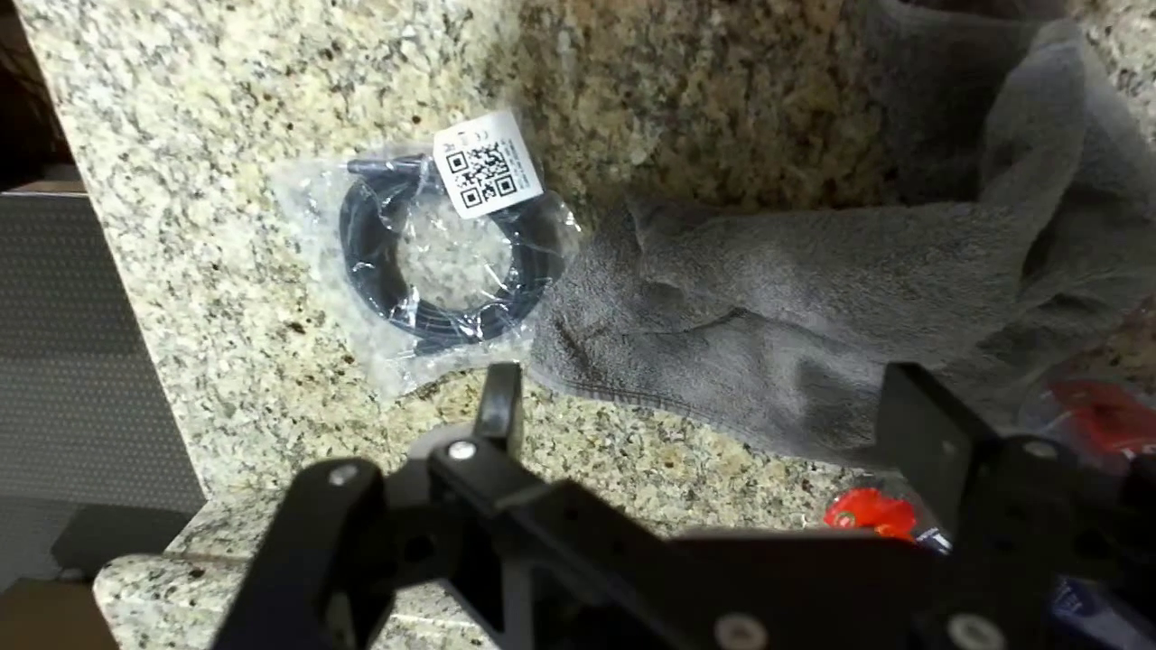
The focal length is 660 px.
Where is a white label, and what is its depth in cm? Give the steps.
Location: (489, 165)
Edge pixels: (467, 121), (503, 210)
Span in the image = √((503 − 467)² + (210 − 121)²) = 96 px
Physical span ≈ 5.1 cm
Distance from the camera = focal length × physical span / span in the image = 660 × 5.1 / 96 = 35.1 cm
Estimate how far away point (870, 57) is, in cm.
34.5
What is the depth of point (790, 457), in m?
0.470
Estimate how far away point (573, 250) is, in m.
0.401
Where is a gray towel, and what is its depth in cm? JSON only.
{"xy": [814, 279], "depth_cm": 29.5}
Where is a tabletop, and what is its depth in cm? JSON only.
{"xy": [226, 225], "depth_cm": 44.5}
